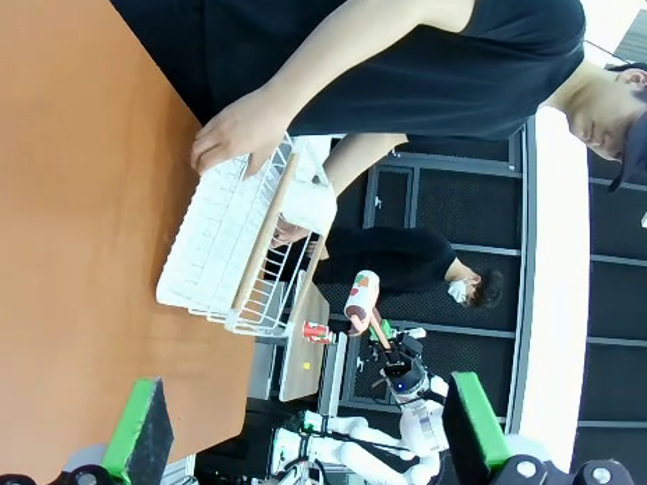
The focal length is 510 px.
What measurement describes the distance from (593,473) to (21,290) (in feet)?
1.590

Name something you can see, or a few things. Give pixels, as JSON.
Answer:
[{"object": "rack", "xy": [221, 257]}]

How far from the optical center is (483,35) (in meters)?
0.702

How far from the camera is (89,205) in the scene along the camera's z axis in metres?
0.539

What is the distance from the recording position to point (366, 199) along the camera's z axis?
3.679m

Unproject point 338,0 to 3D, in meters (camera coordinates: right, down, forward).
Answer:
(0.025, -0.372, 0.718)

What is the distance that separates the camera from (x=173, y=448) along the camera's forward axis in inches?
32.45

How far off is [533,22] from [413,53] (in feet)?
0.652

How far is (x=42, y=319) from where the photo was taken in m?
0.466

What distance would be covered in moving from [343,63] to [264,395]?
5.501 ft

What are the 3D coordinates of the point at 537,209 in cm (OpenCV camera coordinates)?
(152.2, -23.4, 337.6)

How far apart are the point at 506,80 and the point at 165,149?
0.552 m

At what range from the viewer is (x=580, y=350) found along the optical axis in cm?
311.6

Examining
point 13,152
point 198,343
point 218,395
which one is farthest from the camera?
point 218,395

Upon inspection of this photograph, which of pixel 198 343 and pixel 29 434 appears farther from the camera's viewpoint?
pixel 198 343

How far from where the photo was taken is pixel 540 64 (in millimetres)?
734

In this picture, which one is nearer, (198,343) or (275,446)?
(198,343)

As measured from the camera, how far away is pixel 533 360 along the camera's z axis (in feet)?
10.349
